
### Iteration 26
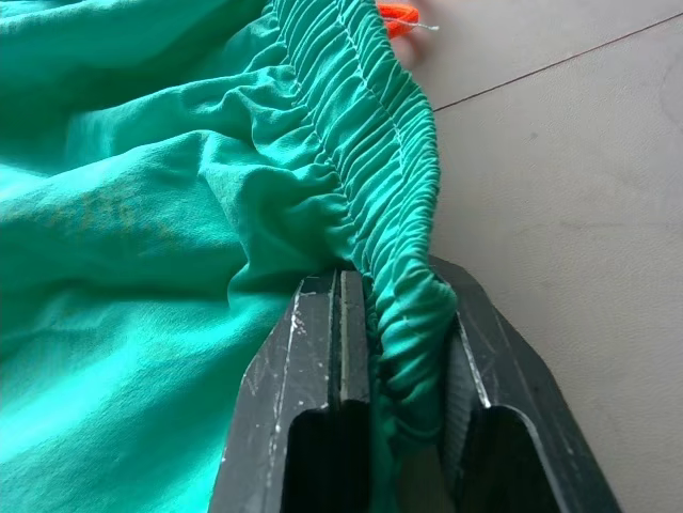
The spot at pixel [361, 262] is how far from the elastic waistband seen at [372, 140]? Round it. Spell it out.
three centimetres
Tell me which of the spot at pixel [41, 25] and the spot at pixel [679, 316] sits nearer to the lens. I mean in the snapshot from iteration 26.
the spot at pixel [679, 316]
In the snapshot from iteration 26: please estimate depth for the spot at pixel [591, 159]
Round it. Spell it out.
eleven centimetres

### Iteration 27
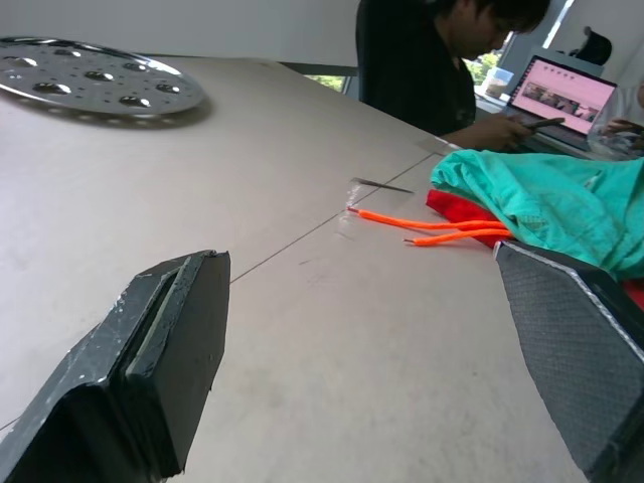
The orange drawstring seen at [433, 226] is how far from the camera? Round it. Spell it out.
thirty-four centimetres
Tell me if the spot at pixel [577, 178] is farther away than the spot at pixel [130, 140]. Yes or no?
yes

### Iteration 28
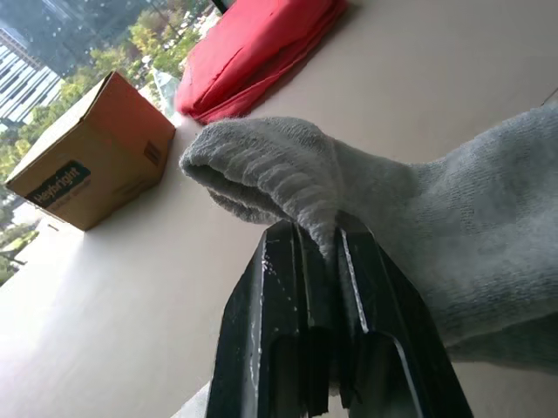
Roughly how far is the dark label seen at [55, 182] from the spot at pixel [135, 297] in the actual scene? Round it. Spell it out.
eighteen centimetres

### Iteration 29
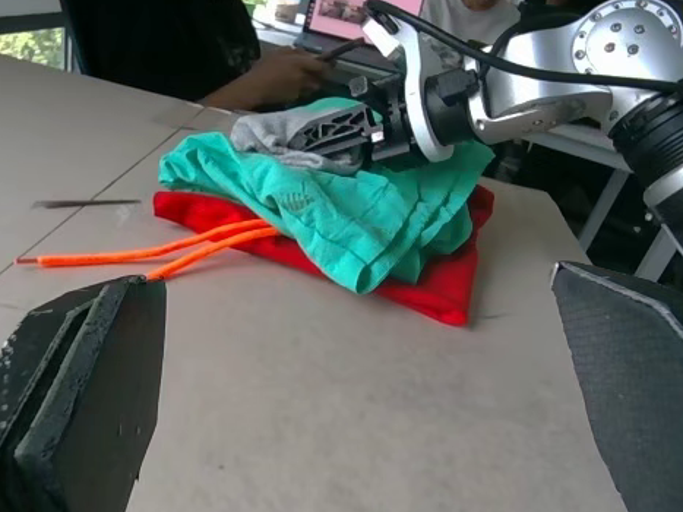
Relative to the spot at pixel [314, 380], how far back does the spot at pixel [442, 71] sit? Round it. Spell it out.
nine centimetres
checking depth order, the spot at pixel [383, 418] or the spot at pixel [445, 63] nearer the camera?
the spot at pixel [383, 418]
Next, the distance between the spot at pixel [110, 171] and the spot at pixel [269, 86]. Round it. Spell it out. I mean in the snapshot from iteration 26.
four centimetres
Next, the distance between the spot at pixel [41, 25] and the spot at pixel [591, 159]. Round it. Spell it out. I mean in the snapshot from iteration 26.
fifteen centimetres
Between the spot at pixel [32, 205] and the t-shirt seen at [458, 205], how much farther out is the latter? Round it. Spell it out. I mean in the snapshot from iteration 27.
fourteen centimetres
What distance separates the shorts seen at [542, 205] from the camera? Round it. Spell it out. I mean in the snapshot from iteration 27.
thirty-three centimetres
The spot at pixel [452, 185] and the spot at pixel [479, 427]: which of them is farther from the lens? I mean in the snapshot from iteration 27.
the spot at pixel [452, 185]
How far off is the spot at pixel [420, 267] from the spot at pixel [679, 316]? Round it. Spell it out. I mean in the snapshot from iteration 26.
six centimetres
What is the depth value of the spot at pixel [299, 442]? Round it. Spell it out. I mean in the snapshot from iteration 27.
fifteen centimetres
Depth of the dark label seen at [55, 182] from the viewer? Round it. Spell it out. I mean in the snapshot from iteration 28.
thirty-five centimetres
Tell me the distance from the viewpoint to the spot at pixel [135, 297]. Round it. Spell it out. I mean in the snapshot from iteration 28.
twenty-six centimetres
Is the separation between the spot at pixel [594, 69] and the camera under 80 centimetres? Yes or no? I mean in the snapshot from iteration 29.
yes
